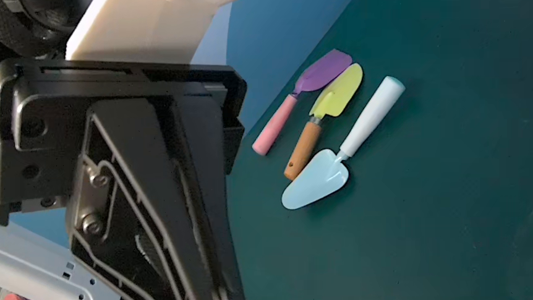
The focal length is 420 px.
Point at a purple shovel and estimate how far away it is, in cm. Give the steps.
Location: (332, 64)
Edges: (252, 147), (342, 52)
Apparent span = √((342 - 252)² + (147 - 52)²) = 131 px
Physical span ≈ 20.2 cm
Distance = focal length × physical span / apparent span = 420 × 20.2 / 131 = 64.8 cm
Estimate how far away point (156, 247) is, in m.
0.127
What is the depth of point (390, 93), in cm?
49.3
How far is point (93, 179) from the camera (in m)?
0.144
